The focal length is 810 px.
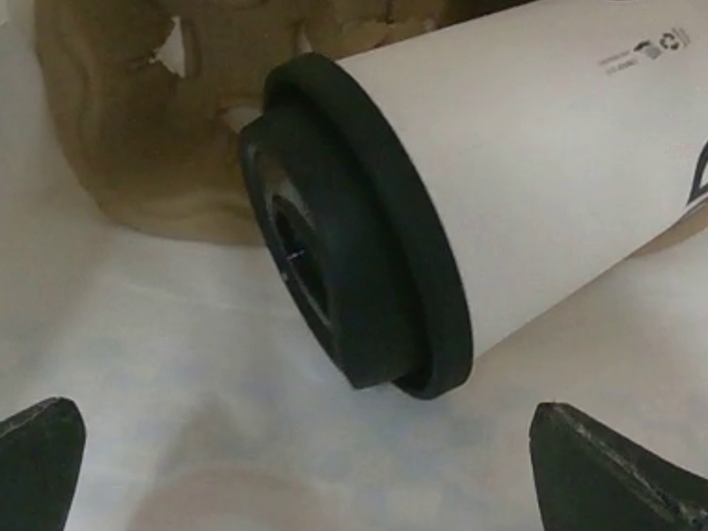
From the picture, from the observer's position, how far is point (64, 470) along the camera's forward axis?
0.457ft

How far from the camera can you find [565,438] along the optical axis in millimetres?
128

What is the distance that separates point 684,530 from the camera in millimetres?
85

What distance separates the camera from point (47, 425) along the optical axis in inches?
5.26

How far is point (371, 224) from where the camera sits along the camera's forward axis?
0.534 feet

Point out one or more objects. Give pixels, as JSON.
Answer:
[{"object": "takeout coffee", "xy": [576, 136]}, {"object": "brown moulded-pulp cup carrier", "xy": [129, 81]}]
